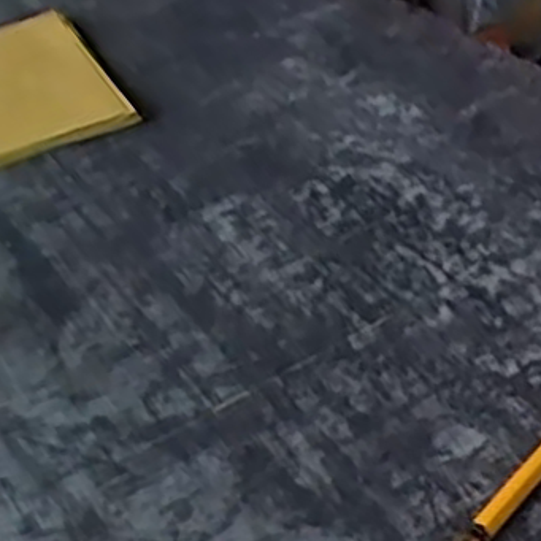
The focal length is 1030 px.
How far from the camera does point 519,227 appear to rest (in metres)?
0.52

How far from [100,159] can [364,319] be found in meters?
0.23

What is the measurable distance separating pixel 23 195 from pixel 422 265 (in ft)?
0.80

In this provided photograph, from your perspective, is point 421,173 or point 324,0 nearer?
point 421,173

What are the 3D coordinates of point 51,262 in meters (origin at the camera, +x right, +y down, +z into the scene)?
(-0.115, -0.004, 0.542)

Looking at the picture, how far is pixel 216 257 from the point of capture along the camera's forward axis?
1.729 feet

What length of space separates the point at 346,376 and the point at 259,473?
0.07m

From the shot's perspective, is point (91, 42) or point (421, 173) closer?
point (421, 173)

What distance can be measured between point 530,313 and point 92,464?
0.21 m

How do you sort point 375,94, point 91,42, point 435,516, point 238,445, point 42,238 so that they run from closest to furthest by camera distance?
point 435,516, point 238,445, point 42,238, point 375,94, point 91,42

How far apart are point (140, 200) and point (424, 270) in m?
0.17

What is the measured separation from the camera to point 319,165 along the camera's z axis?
59.0cm

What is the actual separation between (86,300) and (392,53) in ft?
1.01

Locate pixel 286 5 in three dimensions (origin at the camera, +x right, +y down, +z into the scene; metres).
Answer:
(0.012, -0.196, 0.778)

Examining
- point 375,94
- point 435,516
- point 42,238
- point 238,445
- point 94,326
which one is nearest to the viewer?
point 435,516

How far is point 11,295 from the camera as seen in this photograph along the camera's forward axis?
1.717ft

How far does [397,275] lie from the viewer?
50.1cm

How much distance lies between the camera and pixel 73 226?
1.871 feet

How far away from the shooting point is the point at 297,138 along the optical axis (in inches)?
24.35

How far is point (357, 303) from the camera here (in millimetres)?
486

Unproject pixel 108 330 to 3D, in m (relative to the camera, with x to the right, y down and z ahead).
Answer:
(-0.077, 0.029, 0.486)

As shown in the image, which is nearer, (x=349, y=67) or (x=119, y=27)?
(x=349, y=67)

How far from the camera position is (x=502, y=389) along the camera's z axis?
43.2 centimetres
